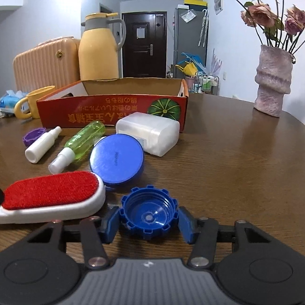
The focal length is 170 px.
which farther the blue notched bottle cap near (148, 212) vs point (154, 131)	point (154, 131)
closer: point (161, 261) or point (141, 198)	point (161, 261)
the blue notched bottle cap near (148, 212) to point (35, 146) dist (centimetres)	21.7
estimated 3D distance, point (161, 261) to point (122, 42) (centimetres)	61.2
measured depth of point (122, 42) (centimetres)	49.7
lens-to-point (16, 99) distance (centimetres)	45.2
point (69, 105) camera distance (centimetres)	31.6
